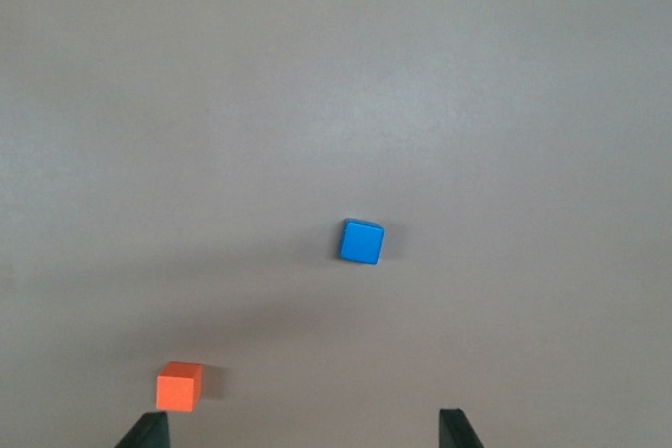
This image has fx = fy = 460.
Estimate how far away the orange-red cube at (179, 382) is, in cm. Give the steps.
Real size ≈ 6.4 cm
Endpoints: (177, 411), (181, 363)
Size in the image = √((181 - 177)² + (411 - 363)²) = 48 px
Depth = focal length × real size / size in the image = 460 × 6.4 / 48 = 61.3 cm
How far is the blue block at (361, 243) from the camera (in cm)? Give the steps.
Real size ≈ 5.4 cm
Endpoints: (358, 262), (366, 221)
Size in the image = √((366 - 358)² + (262 - 221)²) = 42 px
Depth = focal length × real size / size in the image = 460 × 5.4 / 42 = 59.1 cm
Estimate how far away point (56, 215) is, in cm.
62.9
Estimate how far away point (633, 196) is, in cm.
64.1
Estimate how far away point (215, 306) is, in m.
0.657
